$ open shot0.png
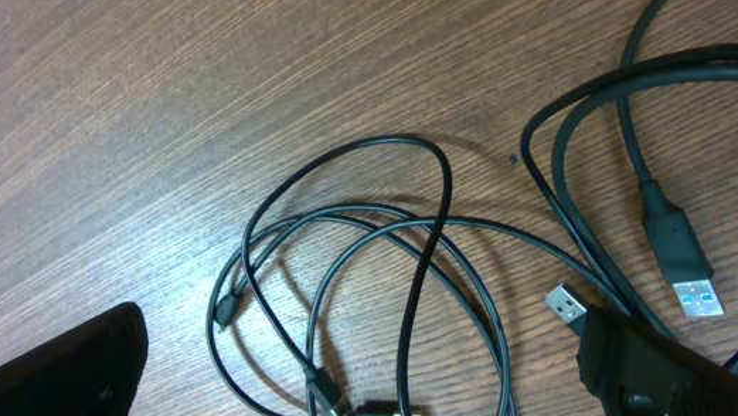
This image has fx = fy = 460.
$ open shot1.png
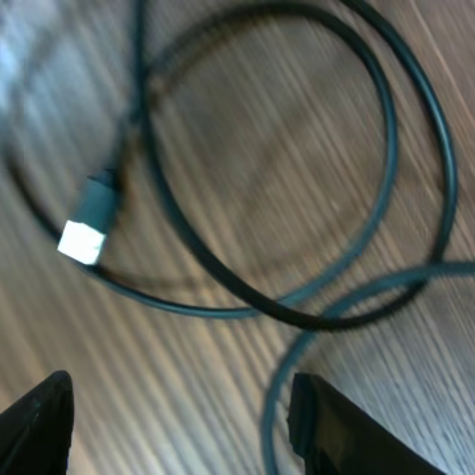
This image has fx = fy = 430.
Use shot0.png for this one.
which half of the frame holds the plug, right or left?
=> right
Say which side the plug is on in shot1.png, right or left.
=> left
